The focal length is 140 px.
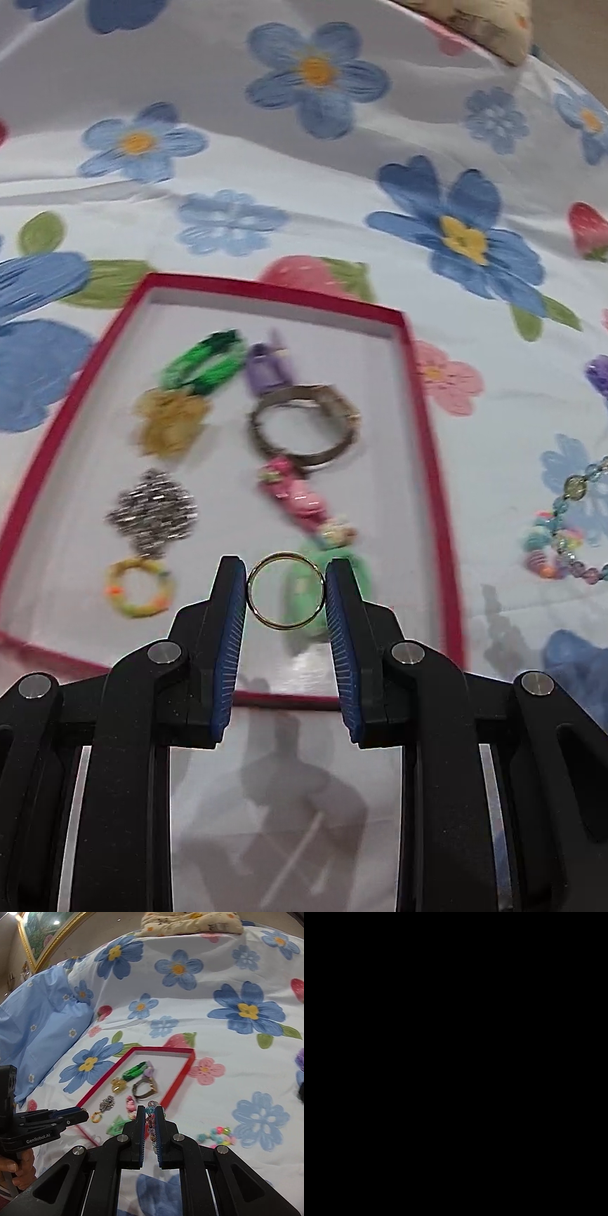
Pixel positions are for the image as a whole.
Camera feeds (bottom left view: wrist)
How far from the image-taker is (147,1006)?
22.50 inches

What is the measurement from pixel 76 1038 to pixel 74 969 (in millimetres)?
476

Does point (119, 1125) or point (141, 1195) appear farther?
point (119, 1125)

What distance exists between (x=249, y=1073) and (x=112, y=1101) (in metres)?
0.315

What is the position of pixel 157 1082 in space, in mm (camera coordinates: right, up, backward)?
(12, -43, -330)

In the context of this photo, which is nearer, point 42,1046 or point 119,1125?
point 119,1125

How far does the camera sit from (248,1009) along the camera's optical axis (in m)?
0.387

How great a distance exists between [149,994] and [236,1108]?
1.780 ft

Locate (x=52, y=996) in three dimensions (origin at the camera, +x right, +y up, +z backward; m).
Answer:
(-0.623, 0.444, -0.679)

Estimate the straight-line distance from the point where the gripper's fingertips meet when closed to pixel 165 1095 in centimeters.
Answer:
12.9

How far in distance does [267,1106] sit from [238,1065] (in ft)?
0.381

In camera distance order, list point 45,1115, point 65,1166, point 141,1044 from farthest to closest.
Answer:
point 141,1044
point 45,1115
point 65,1166

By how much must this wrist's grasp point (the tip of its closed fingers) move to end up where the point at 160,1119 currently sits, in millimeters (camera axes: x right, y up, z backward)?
(8, 6, 32)

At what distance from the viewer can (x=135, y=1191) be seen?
0.446 ft

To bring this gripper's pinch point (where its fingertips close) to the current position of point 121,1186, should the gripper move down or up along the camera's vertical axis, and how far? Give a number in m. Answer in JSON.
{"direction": "down", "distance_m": 0.124}

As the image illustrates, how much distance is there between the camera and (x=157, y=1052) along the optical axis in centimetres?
41.0

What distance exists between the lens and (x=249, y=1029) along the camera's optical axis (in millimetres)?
337

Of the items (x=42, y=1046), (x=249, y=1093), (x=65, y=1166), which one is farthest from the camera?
(x=42, y=1046)

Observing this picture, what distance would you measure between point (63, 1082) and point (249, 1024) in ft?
2.178

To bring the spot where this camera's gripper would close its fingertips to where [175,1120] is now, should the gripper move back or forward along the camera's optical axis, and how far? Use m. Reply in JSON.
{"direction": "forward", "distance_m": 0.111}

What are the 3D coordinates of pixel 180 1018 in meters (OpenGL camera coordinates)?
(0.100, 0.162, -0.483)

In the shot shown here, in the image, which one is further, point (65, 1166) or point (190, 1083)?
point (190, 1083)

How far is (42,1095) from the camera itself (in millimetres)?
445

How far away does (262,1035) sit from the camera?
0.296 metres

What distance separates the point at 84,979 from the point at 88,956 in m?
0.180

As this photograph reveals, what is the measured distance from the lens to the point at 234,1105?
8.54 inches

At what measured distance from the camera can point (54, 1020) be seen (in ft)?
2.180
